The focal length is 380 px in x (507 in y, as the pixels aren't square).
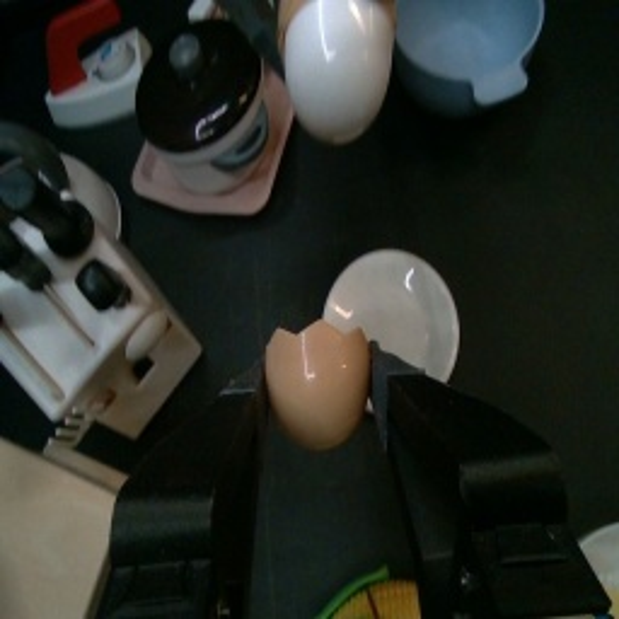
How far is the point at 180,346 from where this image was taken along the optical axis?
27.9 centimetres

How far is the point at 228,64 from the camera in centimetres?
30.1

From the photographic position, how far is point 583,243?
289mm

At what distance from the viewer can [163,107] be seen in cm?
30.8

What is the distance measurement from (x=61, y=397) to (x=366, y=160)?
0.273 metres

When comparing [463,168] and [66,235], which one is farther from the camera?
[463,168]

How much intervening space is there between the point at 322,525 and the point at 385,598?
0.064 meters

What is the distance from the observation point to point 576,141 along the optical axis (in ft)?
1.046

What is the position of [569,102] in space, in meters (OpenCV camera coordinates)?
(0.229, -0.139, 0.332)

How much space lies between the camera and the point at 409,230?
0.316 metres

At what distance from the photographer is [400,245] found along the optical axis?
31.3cm

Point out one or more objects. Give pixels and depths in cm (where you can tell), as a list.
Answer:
- plate (402, 310): 29.0 cm
- half shell (315, 388)

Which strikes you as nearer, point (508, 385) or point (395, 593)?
point (395, 593)

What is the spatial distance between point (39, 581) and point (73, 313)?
0.306 feet

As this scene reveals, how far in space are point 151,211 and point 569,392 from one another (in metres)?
0.369

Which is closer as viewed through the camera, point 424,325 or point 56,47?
point 424,325

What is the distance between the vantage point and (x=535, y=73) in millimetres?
348

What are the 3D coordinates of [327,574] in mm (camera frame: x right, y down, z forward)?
(11, 128, 245)
